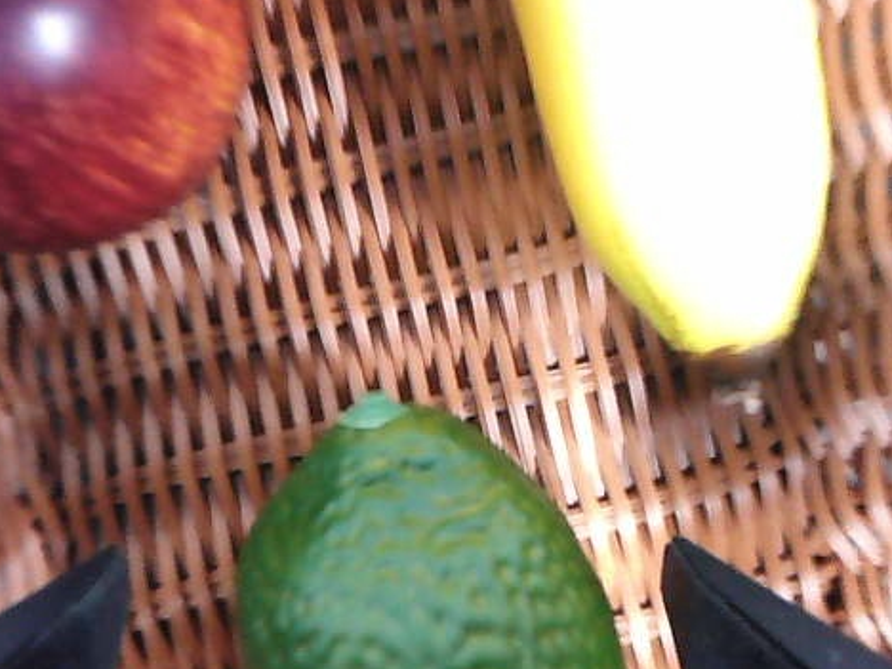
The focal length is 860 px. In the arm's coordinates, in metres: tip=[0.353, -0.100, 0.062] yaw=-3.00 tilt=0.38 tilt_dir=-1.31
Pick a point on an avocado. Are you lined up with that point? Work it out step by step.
Avocado: at (433, 633)
Spot straight below the gripper: (406, 567)
Offset right in the image ≈ 0.004 m
Offset up in the image ≈ -0.004 m
Image right, in the arm's axes = (cos(yaw), sin(yaw)) = (cos(-3.00), sin(-3.00)) = (-0.990, -0.141)
Image up, in the arm's axes = (-sin(yaw), cos(yaw)) = (0.141, -0.990)
Move = offset right · image right + offset up · image up = 0.004 · (-0.990, -0.141) + (-0.004) · (0.141, -0.990) = (-0.005, 0.003) m
Target = tip + move = (0.353, -0.100) + (-0.005, 0.003) = (0.348, -0.097) m
Length of the move = √((-0.005)² + 0.003²) = 0.006 m
Lined up (within 0.02 m)? 0.006 < 0.02, so yes
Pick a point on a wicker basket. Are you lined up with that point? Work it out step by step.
Wicker basket: at (405, 283)
Spot straight below the gripper: (406, 567)
Offset right in the image ≈ -0.002 m
Offset up in the image ≈ 0.045 m
Image right, in the arm's axes = (cos(yaw), sin(yaw)) = (cos(-3.00), sin(-3.00)) = (-0.990, -0.141)
Image up, in the arm's axes = (-sin(yaw), cos(yaw)) = (0.141, -0.990)
Move = offset right · image right + offset up · image up = -0.002 · (-0.990, -0.141) + 0.045 · (0.141, -0.990) = (0.008, -0.044) m
Target = tip + move = (0.353, -0.100) + (0.008, -0.044) = (0.361, -0.144) m
Length of the move = √(0.008² + (-0.044)²) = 0.045 m
Lined up (within 0.02 m)? 0.045 ≥ 0.02, so no
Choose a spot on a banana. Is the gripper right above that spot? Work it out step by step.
Banana: at (681, 113)
Spot straight below the gripper: (406, 567)
Offset right in the image ≈ 0.038 m
Offset up in the image ≈ 0.062 m
Image right, in the arm's axes = (cos(yaw), sin(yaw)) = (cos(-3.00), sin(-3.00)) = (-0.990, -0.141)
Image up, in the arm's axes = (-sin(yaw), cos(yaw)) = (0.141, -0.990)
Move = offset right · image right + offset up · image up = 0.038 · (-0.990, -0.141) + 0.062 · (0.141, -0.990) = (-0.029, -0.067) m
Target = tip + move = (0.353, -0.100) + (-0.029, -0.067) = (0.324, -0.167) m
Length of the move = √((-0.029)² + (-0.067)²) = 0.073 m
Lined up (within 0.02 m)? 0.073 ≥ 0.02, so no
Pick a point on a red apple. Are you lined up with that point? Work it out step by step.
Red apple: at (6, 61)
Spot straight below the gripper: (406, 567)
Offset right in the image ≈ -0.044 m
Offset up in the image ≈ 0.064 m
Image right, in the arm's axes = (cos(yaw), sin(yaw)) = (cos(-3.00), sin(-3.00)) = (-0.990, -0.141)
Image up, in the arm's axes = (-sin(yaw), cos(yaw)) = (0.141, -0.990)
Move = offset right · image right + offset up · image up = -0.044 · (-0.990, -0.141) + 0.064 · (0.141, -0.990) = (0.053, -0.057) m
Target = tip + move = (0.353, -0.100) + (0.053, -0.057) = (0.406, -0.157) m
Length of the move = √(0.053² + (-0.057)²) = 0.078 m
Lined up (within 0.02 m)? 0.078 ≥ 0.02, so no
